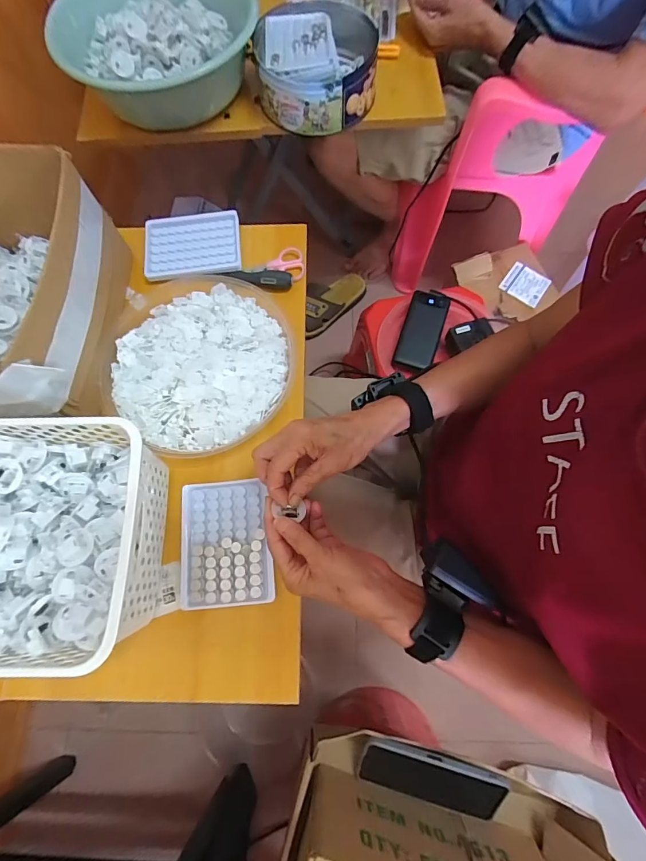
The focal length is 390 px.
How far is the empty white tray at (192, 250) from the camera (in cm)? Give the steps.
Endpoints: (144, 252), (240, 240)
Real size ≈ 13.6 cm
Size in pixels = √((240 - 144)² + (252 - 240)²) = 97 px
Distance from the camera = focal length × real size / size in pixels = 390 × 13.6 / 97 = 54.7 cm
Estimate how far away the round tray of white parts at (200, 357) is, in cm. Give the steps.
Endpoints: (109, 368), (290, 368)
Real size ≈ 22.8 cm
Size in pixels = 290 - 109 = 181 px
Distance from the camera = focal length × real size / size in pixels = 390 × 22.8 / 181 = 49.1 cm
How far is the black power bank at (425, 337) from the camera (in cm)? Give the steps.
Endpoints: (433, 291), (409, 372)
Real size ≈ 16.1 cm
Size in pixels = √((433 - 409)² + (372 - 291)²) = 84 px
Distance from the camera = focal length × real size / size in pixels = 390 × 16.1 / 84 = 74.8 cm
